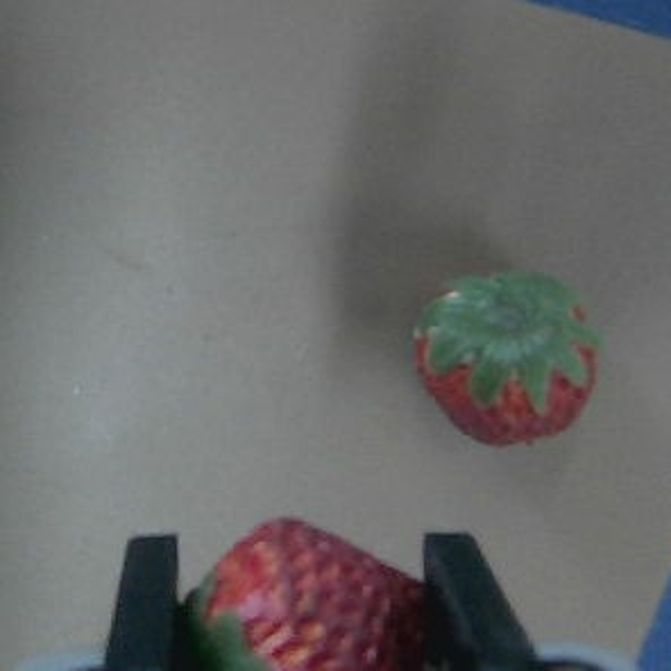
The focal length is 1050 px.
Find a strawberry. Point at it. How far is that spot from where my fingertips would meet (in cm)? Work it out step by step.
Where the fingertips would meet: at (301, 600), depth ≈ 16.0 cm
Strawberry: at (300, 626), depth ≈ 13.4 cm
Ahead = object depth - fingertip depth = 13.4 - 16.0 = -2.6 cm
Right of the fingertips ≈ -0.2 cm
Down from the fingertips ≈ -0.6 cm
Distance = sqrt(ahead^2 + right^2 + down^2) = sqrt((-2.6)^2 + (-0.2)^2 + (-0.6)^2) = 2.7 cm
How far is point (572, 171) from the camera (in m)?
0.197
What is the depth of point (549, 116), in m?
0.195
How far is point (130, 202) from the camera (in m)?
0.205
